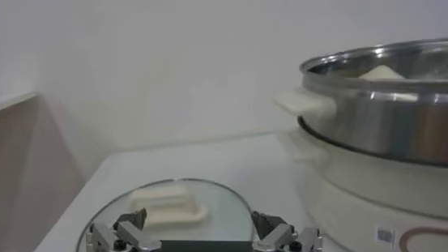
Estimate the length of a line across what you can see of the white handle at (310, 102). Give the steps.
Physical size ≈ 6.9 cm
Opposite edges: (274, 101), (334, 103)
Size in the image = √((334 - 274)² + (103 - 101)²) = 60 px
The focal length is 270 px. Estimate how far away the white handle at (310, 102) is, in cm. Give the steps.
Depth = focal length × physical size / size in the image = 270 × 6.9 / 60 = 31.1 cm
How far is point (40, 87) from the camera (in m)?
0.703
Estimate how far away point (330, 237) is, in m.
0.359
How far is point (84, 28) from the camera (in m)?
0.635
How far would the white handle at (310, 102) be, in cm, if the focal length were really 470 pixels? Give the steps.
Depth = focal length × physical size / size in the image = 470 × 6.9 / 60 = 54.0 cm
